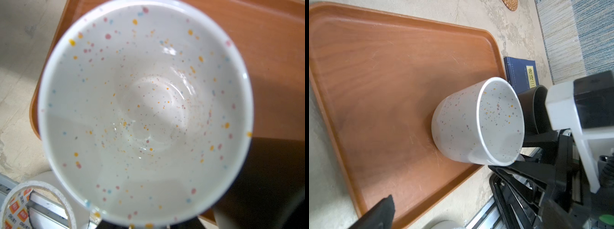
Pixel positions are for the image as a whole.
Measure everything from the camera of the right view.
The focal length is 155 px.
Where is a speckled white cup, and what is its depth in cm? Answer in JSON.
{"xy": [470, 124], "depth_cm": 14.6}
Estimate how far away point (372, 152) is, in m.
0.16
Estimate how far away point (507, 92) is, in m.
0.18
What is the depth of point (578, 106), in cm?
11.3
